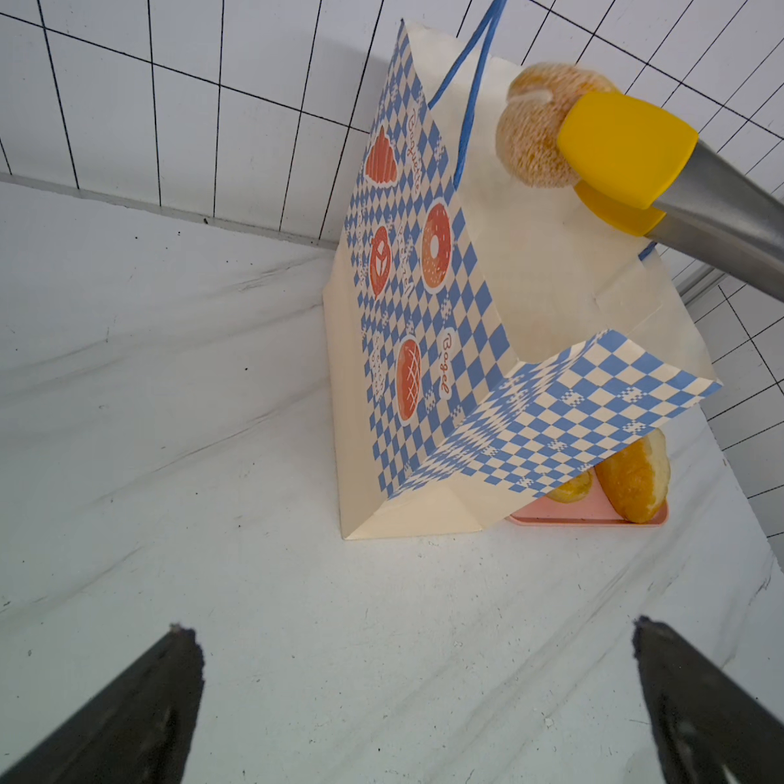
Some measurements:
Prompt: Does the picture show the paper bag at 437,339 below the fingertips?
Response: No

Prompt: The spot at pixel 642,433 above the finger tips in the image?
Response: Yes

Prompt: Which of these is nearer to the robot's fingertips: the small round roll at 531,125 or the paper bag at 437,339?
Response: The paper bag

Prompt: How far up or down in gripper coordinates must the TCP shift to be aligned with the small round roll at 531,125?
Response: 10.1 cm up

